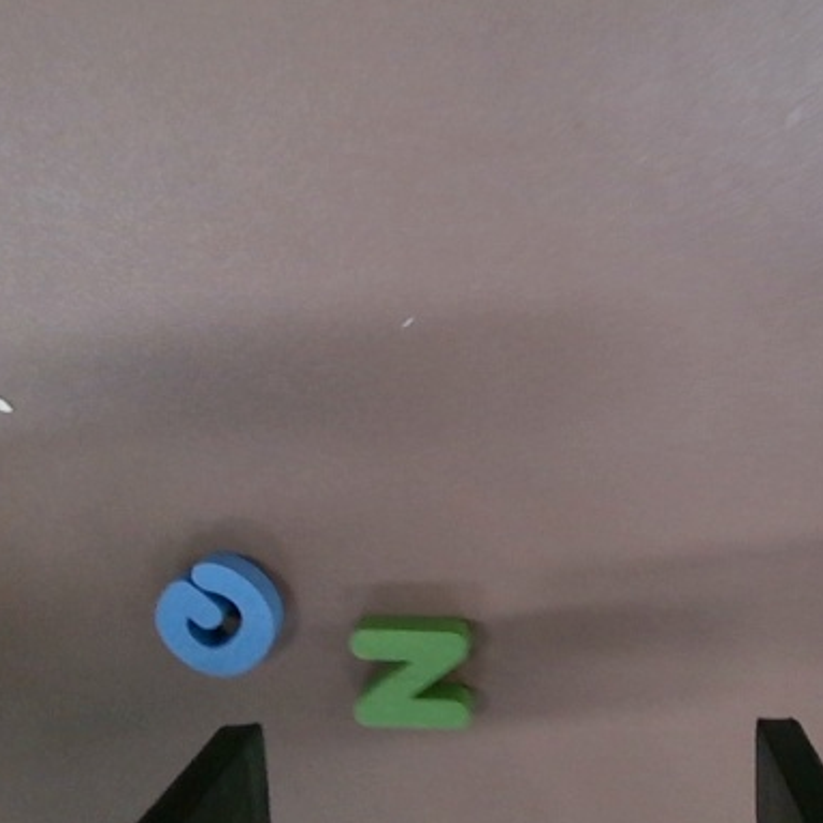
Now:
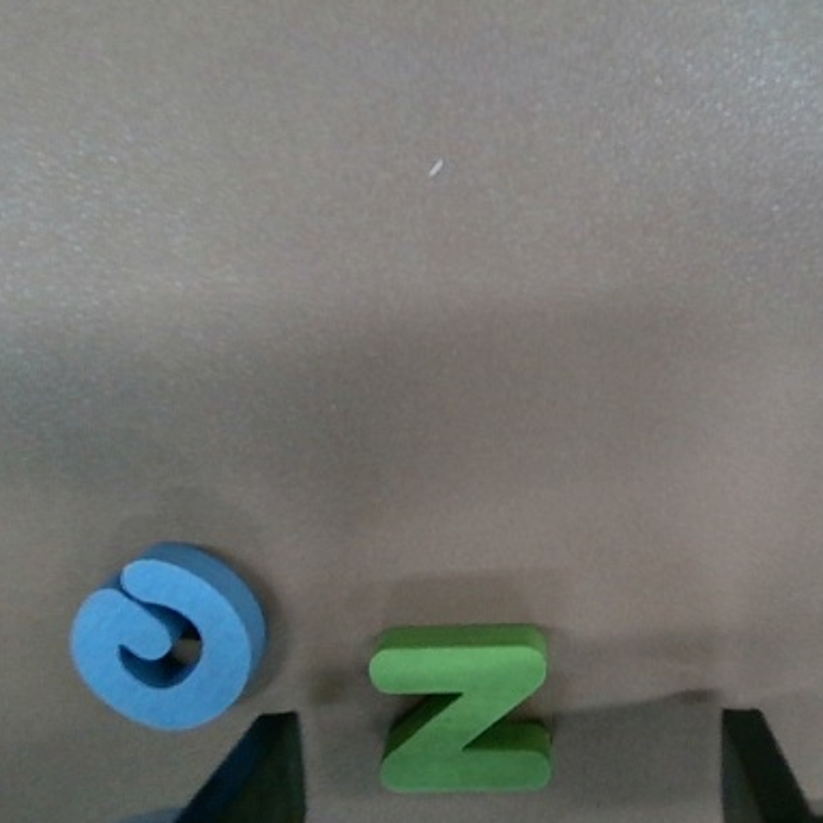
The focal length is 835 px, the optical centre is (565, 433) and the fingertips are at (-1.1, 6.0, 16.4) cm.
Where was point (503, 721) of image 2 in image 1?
[439, 680]
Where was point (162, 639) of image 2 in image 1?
[216, 616]
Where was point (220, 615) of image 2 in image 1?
[254, 602]
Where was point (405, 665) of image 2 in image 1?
[373, 641]
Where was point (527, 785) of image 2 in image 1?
[453, 725]
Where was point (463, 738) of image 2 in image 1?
[410, 691]
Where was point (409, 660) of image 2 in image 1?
[376, 638]
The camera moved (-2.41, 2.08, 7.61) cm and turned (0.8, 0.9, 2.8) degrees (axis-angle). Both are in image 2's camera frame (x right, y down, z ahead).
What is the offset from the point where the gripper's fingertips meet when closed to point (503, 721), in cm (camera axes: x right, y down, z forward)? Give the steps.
Same point in image 1: (439, 680)
Lens distortion: small
Without the rotation = (439, 680) rotated by (-0.8, -0.9, -2.8) degrees = (438, 700)
Shift in x = 438 - 503 = -65 px
Pixels from centre = 438 - 565 = -127 px
Depth = (focal length * move right - pixels from centre * move ahead) / shift = (835 * (-2.41) - (-127) * 7.61) / (-65) = (-2012.35 - (-966.47)) / (-65) = -1045.88 / (-65) = 16.1 cm
Right of the camera = (x - centre x) * depth / focal length = (503 - 565) * 16.1 / 835 = -1.2 cm
Down from the camera = (y - centre y) * depth / focal length = (721 - 433) * 16.1 / 835 = 5.6 cm
Offset = (right, down, depth) - fingertips = (-1.2, 5.6, 16.1) - (-1.1, 6.0, 16.4) = (-0.1, -0.4, -0.3) cm
Would closing now pinch that exact spot? yes
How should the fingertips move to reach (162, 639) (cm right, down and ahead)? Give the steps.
Same point in image 1: (216, 616)
Lens distortion: small
Without the rotation = (216, 616) rotated by (-0.8, -0.9, -2.8) degrees = (209, 647)
Shift in x = 209 - 162 = 47 px
Pixels from centre = 209 - 565 = -356 px
Depth = (focal length * move right - pixels from centre * move ahead) / shift = (835 * (-2.41) - (-356) * 7.61) / 47 = (-2012.35 - (-2709.16)) / 47 = 696.81 / 47 = 14.8 cm
Right of the camera = (x - centre x) * depth / focal length = (162 - 565) * 14.8 / 835 = -7.1 cm
Down from the camera = (y - centre y) * depth / focal length = (639 - 433) * 14.8 / 835 = 3.7 cm
Offset = (right, down, depth) - fingertips = (-7.1, 3.7, 14.8) - (-1.1, 6.0, 16.4) = (-6.0, -2.3, -1.6) cm
Would closing now pinch that exact spot? no
